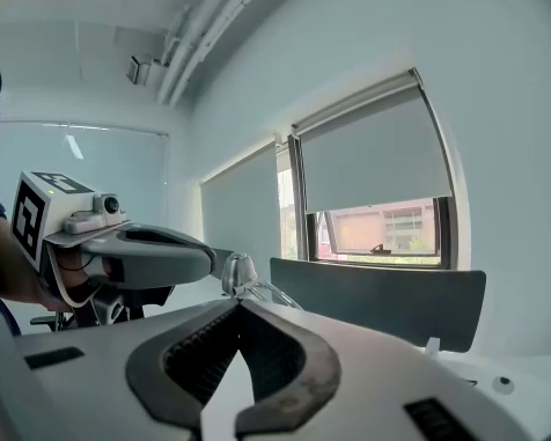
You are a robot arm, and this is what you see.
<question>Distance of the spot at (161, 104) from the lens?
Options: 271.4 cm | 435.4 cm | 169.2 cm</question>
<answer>169.2 cm</answer>
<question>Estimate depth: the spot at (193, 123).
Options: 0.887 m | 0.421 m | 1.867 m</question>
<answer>1.867 m</answer>
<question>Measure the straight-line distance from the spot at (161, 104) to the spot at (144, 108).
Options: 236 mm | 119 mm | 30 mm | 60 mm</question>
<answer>236 mm</answer>
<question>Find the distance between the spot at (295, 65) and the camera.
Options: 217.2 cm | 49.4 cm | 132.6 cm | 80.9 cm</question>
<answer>80.9 cm</answer>
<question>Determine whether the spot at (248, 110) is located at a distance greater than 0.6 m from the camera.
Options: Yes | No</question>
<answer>Yes</answer>
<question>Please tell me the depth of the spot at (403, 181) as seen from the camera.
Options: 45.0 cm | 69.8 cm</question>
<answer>69.8 cm</answer>
